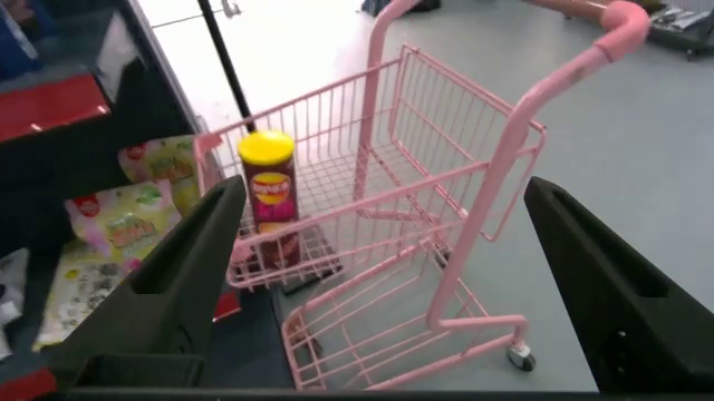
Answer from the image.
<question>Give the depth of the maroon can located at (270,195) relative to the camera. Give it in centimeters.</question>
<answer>47.9</answer>
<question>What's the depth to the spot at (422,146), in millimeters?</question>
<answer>1864</answer>
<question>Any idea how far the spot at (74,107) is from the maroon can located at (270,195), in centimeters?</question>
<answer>22.7</answer>
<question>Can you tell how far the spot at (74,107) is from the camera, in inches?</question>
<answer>15.5</answer>
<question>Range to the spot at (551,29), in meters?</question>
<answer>2.642</answer>
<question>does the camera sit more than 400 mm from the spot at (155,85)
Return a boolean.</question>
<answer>true</answer>
